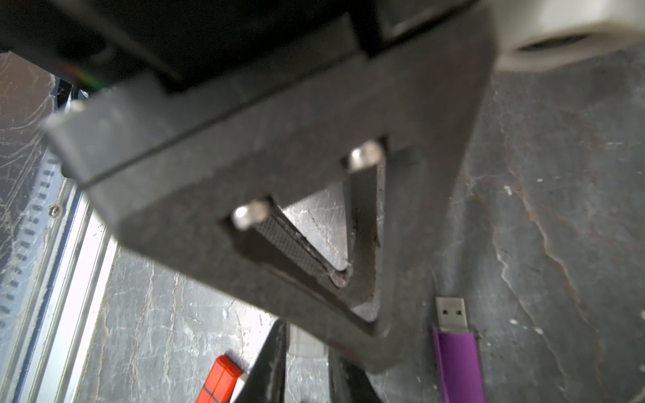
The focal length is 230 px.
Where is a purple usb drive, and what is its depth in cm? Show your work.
Pixel: (457, 363)
Opposite edges: (435, 353), (477, 347)
Size in the image = sqrt((477 - 435)^2 + (353 - 347)^2) = 42 px
Actual size: about 1.9 cm
Distance from the camera = focal length * actual size / size in the image = 230 * 1.9 / 42 = 10.4 cm
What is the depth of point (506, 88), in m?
0.13
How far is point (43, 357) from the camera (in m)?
0.19
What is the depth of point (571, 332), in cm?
10.2
